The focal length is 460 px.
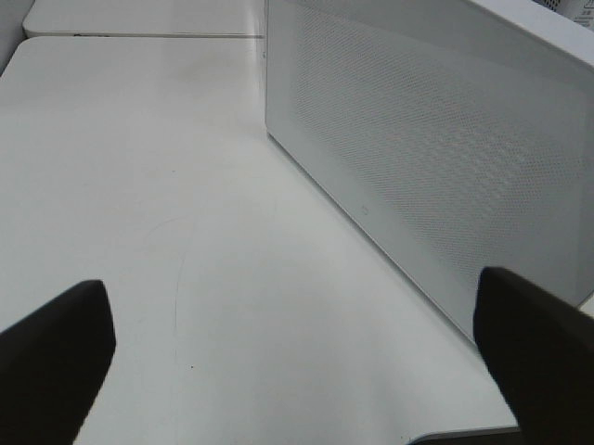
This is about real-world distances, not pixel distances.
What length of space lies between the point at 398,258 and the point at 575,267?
0.171 metres

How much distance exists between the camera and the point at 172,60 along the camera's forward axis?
25.47 inches

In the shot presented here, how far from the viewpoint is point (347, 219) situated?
18.67 inches

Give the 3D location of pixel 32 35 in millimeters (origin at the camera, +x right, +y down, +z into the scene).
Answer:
(-385, -245, 679)

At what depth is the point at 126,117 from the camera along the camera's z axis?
1.844 feet

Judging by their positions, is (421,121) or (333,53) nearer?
(421,121)

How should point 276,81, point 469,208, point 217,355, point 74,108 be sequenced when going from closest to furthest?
1. point 469,208
2. point 217,355
3. point 276,81
4. point 74,108

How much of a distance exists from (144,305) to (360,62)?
0.272 meters

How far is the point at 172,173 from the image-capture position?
50.3 cm

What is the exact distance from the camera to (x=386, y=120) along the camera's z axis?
1.181 ft

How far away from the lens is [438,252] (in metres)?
0.373

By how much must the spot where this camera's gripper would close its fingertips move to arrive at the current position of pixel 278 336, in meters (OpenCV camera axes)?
(-0.014, 0.081, 0.266)

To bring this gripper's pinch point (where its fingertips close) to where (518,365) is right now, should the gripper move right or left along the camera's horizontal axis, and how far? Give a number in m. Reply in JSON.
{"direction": "right", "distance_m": 0.050}

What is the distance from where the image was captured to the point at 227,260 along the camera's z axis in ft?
1.420

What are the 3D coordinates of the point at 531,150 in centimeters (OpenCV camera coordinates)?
(13.7, -3.0, 26.8)

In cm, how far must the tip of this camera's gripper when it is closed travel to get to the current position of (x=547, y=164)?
20.9

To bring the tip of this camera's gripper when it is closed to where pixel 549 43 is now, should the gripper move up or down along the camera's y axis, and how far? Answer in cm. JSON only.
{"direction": "up", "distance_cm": 11.3}

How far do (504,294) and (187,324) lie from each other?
324mm

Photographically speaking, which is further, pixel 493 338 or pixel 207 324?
pixel 207 324

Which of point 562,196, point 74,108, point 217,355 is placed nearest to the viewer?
point 562,196

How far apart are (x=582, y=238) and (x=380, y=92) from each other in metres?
0.169

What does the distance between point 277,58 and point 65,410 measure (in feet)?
1.323

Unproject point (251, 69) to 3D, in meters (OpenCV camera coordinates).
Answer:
(-0.060, -0.185, 0.643)

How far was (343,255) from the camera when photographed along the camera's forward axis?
0.444 meters

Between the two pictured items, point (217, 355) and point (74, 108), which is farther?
point (74, 108)

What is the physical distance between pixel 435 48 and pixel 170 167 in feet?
1.048

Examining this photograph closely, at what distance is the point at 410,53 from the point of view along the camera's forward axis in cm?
31.4
